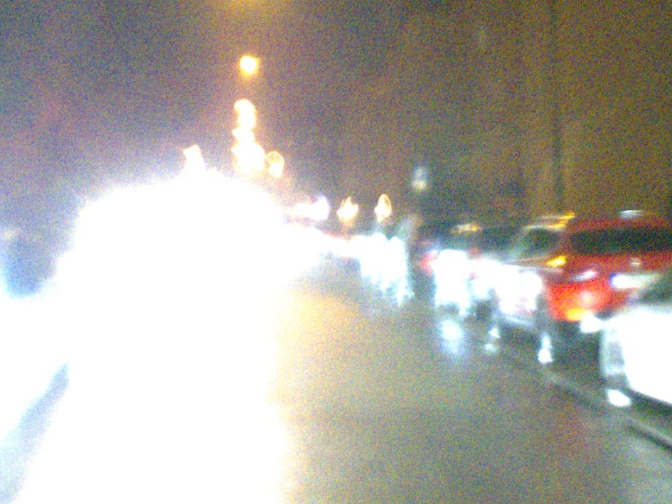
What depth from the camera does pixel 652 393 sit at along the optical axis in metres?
9.26

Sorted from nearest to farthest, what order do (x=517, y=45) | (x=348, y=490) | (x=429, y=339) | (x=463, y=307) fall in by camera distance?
(x=348, y=490), (x=429, y=339), (x=463, y=307), (x=517, y=45)

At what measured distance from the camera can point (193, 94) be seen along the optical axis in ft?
162

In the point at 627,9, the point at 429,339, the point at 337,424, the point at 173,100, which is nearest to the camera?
the point at 337,424

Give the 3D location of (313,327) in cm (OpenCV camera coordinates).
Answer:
(-33, 109, 1744)

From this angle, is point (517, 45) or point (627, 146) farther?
point (517, 45)

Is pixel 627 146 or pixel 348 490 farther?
pixel 627 146

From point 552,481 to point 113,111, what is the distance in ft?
148

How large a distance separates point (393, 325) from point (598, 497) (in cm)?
1043

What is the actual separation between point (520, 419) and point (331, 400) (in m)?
1.74

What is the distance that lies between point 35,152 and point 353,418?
45.3 m

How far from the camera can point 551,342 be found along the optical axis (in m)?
12.7

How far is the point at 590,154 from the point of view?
42.2 metres

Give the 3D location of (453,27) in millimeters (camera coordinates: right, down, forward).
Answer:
(8050, -14634, 78204)

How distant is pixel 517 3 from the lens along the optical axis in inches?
2077

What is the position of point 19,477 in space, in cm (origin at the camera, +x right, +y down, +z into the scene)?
(-189, 128, 691)

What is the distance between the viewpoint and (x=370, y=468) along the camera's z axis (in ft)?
24.3

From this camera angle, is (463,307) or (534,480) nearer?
(534,480)

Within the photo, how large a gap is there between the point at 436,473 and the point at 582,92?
36359 mm

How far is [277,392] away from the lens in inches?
427

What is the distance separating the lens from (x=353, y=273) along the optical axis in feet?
129

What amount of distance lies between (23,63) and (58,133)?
91.3 feet

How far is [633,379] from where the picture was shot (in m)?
9.72
